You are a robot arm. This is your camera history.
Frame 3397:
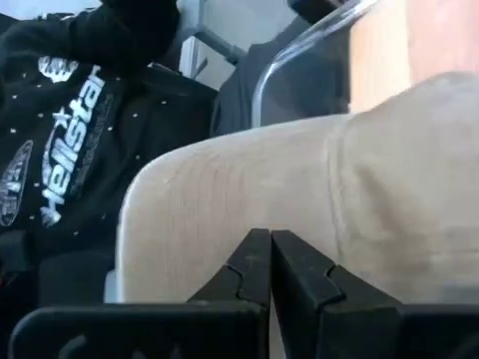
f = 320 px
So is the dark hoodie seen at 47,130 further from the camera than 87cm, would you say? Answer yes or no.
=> No.
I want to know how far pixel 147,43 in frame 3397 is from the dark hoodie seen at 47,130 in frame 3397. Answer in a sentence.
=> The segment joining pixel 147,43 in frame 3397 and the dark hoodie seen at 47,130 in frame 3397 has a length of 28.2cm.
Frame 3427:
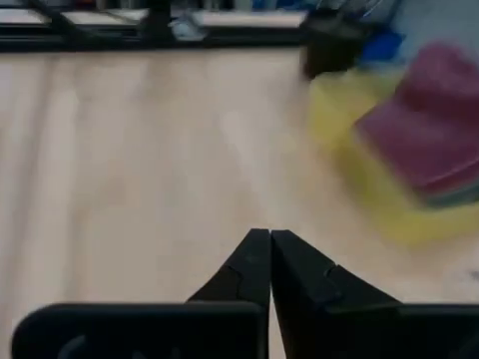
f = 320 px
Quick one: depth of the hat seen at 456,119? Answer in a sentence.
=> The estimated depth of the hat seen at 456,119 from the camera is 34.0cm.
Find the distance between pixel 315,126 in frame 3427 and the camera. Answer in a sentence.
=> Pixel 315,126 in frame 3427 sits 47.3cm from the camera.
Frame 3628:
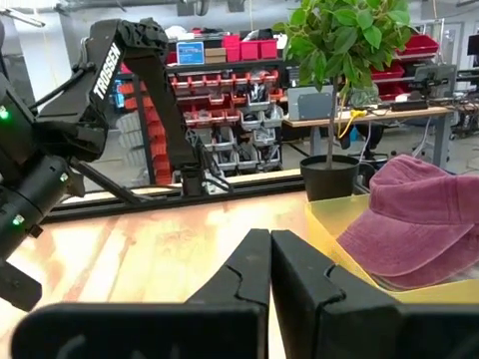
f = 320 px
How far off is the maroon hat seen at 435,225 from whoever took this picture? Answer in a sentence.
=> The camera is separated from the maroon hat seen at 435,225 by 37.0cm.
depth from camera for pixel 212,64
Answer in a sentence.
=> From where the picture was taken, pixel 212,64 is about 221.3cm away.
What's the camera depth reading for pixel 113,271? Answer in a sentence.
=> The estimated depth of pixel 113,271 from the camera is 51.5cm.
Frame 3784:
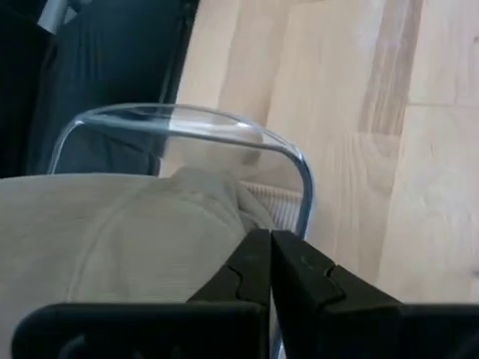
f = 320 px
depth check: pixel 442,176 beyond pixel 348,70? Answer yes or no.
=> No.
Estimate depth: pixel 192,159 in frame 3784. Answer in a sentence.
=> The camera sees pixel 192,159 in frame 3784 at a depth of 27.6cm.
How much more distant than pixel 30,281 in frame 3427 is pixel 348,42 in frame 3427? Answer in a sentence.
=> The offset in depth of pixel 348,42 in frame 3427 relative to pixel 30,281 in frame 3427 is 23.1cm.
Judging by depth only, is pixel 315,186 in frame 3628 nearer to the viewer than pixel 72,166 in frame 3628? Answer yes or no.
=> No.
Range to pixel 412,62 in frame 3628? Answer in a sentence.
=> The estimated depth of pixel 412,62 in frame 3628 from the camera is 337.6cm.
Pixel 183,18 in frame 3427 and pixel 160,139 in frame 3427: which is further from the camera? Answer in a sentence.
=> Of pixel 183,18 in frame 3427 and pixel 160,139 in frame 3427, the more remote from the camera is pixel 183,18 in frame 3427.
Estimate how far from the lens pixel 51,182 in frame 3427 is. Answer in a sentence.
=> Looking through the camera, pixel 51,182 in frame 3427 is about 35.9cm away.
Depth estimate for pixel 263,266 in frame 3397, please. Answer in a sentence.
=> Looking through the camera, pixel 263,266 in frame 3397 is about 7.4cm away.
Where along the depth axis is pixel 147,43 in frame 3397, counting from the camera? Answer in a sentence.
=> As far as I can tell, pixel 147,43 in frame 3397 is 71.5cm from the camera.
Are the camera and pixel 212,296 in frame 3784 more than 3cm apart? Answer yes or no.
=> Yes.
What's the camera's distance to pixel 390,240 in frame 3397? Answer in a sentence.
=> Pixel 390,240 in frame 3397 sits 13.0cm from the camera.
